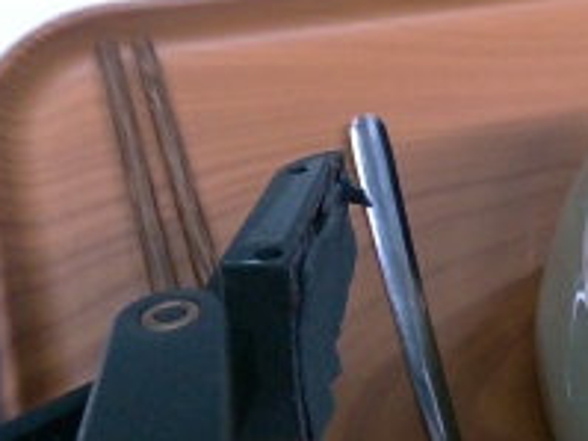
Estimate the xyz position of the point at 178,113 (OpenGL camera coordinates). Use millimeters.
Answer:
(-28, 27, -166)

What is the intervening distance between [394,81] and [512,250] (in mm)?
57

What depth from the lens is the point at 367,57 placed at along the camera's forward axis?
0.180m

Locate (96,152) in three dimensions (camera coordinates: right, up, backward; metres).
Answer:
(-0.045, 0.016, -0.160)

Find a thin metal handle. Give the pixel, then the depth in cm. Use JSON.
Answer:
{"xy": [400, 258], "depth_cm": 15.4}

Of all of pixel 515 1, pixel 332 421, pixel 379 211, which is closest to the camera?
pixel 332 421

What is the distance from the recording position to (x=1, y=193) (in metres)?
0.146

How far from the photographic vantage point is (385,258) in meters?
0.154

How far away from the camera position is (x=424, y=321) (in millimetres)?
148

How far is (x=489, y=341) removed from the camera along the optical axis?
14.8cm

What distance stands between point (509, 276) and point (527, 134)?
0.147 ft

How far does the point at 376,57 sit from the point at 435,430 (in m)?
0.101

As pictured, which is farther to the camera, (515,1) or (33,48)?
(515,1)

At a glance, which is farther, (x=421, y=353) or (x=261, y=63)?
(x=261, y=63)

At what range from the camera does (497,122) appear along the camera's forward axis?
0.175 m

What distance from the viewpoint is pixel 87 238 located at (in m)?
0.151

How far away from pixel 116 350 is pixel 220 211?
87mm

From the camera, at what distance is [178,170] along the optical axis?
158 millimetres
